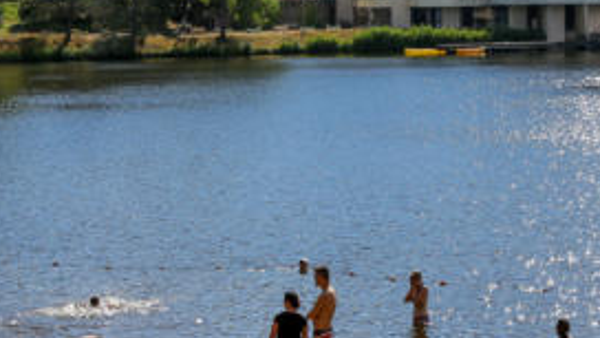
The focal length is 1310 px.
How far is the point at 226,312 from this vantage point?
97.3 ft

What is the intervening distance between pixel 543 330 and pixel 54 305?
11.2 metres

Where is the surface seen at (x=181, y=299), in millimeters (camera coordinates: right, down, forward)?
(-2746, 3052, 31072)

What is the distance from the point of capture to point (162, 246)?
38.3 m

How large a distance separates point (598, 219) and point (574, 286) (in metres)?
9.71

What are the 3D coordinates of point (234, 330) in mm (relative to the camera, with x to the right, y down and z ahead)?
(-1365, 3413, 27974)

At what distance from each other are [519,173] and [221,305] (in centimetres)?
2430

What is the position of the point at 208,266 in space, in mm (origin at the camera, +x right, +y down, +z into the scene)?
(-2418, 2587, 35249)

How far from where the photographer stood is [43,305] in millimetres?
30708

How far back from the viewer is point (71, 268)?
3518 centimetres

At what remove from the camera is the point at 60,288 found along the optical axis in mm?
32682

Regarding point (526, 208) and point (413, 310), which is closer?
point (413, 310)

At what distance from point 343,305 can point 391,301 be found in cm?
116

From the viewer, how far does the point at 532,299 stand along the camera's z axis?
3037cm

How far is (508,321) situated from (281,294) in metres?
5.96

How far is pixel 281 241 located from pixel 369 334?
1140 centimetres

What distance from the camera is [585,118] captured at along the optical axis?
7079cm

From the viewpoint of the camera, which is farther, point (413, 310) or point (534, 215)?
point (534, 215)

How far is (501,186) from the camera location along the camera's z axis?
48720mm

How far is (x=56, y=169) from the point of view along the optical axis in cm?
5592
